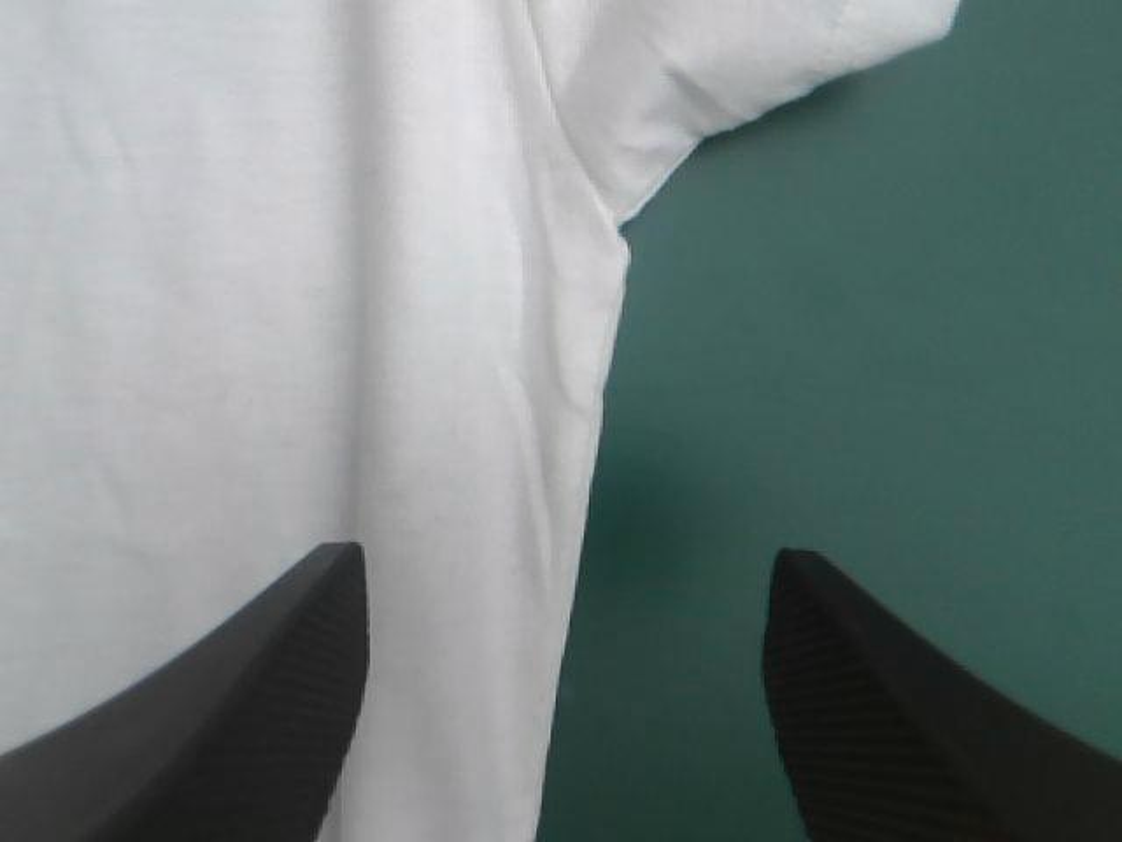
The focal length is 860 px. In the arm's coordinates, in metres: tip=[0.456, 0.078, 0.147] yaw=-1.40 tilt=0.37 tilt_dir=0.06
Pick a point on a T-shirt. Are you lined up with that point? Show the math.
T-shirt: at (312, 249)
Going straight down, the gripper lands at: (550, 531)
Gap right in the picture ≈ -0.052 m
Gap up in the picture ≈ 0.059 m
Picture right, in the arm's axes = (cos(yaw), sin(yaw)) = (cos(-1.40), sin(-1.40)) = (0.170, -0.985)
Picture up, in the arm's axes = (-sin(yaw), cos(yaw)) = (0.985, 0.170)
Move = gap right × picture right + gap up × picture up = -0.052 × (0.170, -0.985) + 0.059 × (0.985, 0.170) = (0.049, 0.061) m
Goal = tip + move = (0.456, 0.078) + (0.049, 0.061) = (0.505, 0.139) m
Distance to move = √(0.049² + 0.061²) = 0.078 m
Lined up (within 0.02 m)? 0.078 ≥ 0.02, so no
